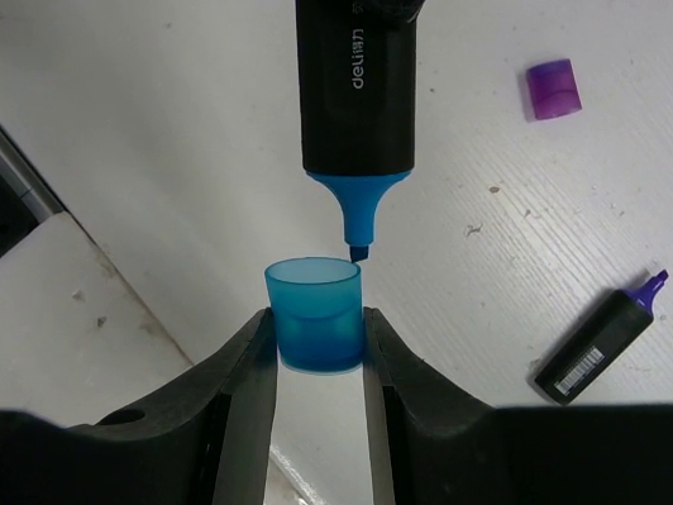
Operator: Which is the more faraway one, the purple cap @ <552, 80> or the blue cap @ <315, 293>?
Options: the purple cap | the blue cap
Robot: the purple cap
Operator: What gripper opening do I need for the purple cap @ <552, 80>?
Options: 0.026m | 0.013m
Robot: 0.026m
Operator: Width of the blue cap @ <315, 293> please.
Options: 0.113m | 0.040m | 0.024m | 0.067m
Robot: 0.024m
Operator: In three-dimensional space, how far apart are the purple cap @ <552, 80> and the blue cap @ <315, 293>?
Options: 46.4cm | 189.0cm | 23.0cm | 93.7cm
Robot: 23.0cm
